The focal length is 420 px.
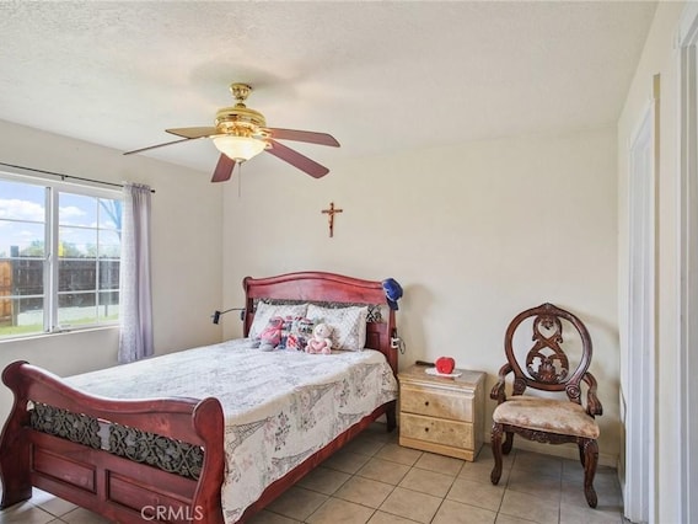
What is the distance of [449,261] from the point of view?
3715mm

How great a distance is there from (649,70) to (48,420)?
353 cm

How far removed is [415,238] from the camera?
386cm

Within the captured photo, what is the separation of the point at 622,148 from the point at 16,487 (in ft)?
14.3

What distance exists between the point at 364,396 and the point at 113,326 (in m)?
2.36

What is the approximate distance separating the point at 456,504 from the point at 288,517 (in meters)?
1.02

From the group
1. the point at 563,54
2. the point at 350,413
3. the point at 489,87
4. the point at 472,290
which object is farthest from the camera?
the point at 472,290

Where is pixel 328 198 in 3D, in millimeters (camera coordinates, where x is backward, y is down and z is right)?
(-4292, -646, -209)

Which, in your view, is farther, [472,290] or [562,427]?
[472,290]

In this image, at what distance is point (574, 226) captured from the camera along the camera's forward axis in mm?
3290

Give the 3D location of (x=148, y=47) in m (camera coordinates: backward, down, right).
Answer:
(-2.01, -1.04, -0.98)

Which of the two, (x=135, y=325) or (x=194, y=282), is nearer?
(x=135, y=325)

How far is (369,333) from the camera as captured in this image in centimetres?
388

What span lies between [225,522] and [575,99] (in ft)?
10.0

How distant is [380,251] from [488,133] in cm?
138

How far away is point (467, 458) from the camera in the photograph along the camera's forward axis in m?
3.18

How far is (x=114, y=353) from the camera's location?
12.3 ft

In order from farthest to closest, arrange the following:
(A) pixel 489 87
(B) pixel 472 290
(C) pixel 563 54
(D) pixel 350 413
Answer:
(B) pixel 472 290, (D) pixel 350 413, (A) pixel 489 87, (C) pixel 563 54

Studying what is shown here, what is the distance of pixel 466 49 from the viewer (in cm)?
207

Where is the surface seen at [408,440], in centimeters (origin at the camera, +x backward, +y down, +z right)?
(-341, 144, 48)

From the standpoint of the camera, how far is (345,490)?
2763 mm

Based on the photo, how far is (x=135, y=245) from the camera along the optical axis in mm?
3831

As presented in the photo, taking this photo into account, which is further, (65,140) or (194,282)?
(194,282)
